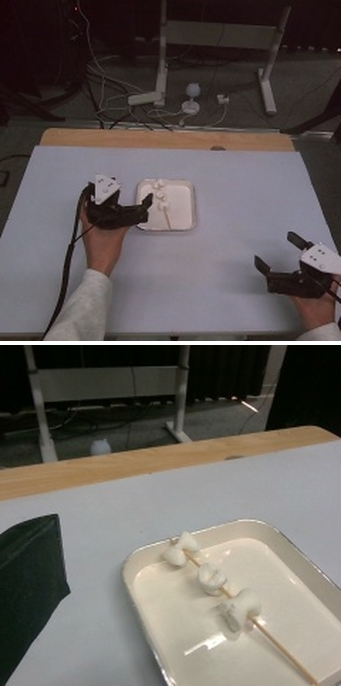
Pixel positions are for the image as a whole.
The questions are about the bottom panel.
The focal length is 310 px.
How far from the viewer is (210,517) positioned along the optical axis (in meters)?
0.321

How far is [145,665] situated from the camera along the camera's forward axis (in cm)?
20.0

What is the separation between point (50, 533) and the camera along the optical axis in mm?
86

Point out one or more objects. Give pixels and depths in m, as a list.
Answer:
- tray [338, 601]: 0.230 m
- wooden skewer [281, 647]: 0.209 m

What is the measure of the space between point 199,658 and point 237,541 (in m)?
0.121

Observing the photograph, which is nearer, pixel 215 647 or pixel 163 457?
pixel 215 647

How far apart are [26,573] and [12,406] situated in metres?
1.997

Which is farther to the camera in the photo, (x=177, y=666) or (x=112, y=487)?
(x=112, y=487)

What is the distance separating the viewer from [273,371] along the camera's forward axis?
2.485 m

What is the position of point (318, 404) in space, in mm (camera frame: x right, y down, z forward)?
(531, -399, 1073)

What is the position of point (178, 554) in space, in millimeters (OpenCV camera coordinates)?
(7, 33, 262)

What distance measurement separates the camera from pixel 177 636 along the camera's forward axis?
215 mm

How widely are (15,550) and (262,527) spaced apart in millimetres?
251

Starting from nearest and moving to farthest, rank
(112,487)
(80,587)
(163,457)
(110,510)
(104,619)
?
(104,619) < (80,587) < (110,510) < (112,487) < (163,457)

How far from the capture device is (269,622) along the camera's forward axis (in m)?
0.227

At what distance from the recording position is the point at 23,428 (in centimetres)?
181.4

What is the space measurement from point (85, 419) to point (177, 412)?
58.1cm

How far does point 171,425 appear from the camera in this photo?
1.928 metres
